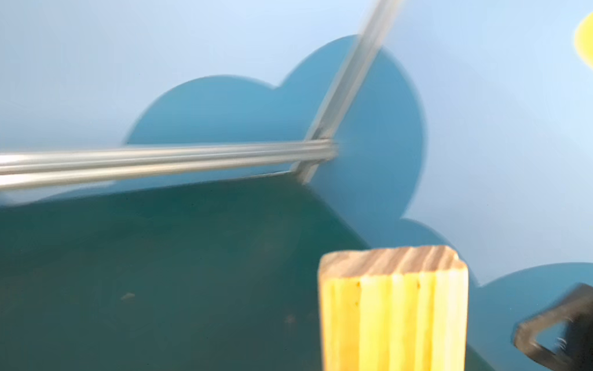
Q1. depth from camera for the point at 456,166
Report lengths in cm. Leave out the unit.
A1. 70.9

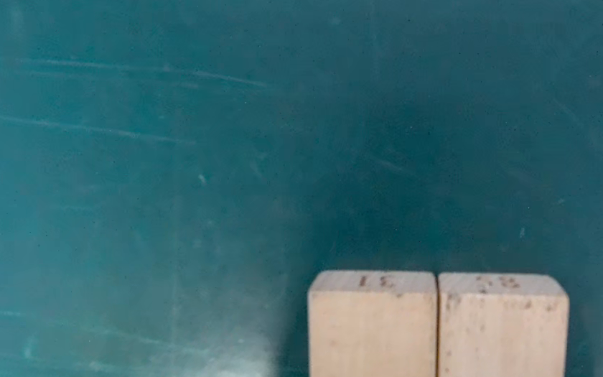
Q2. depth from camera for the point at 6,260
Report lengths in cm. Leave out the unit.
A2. 12.2

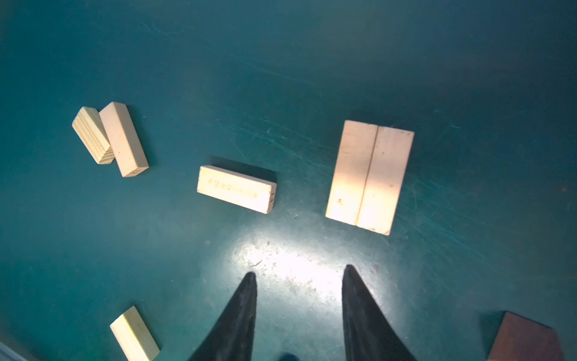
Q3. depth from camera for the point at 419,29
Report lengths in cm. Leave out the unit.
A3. 15.3

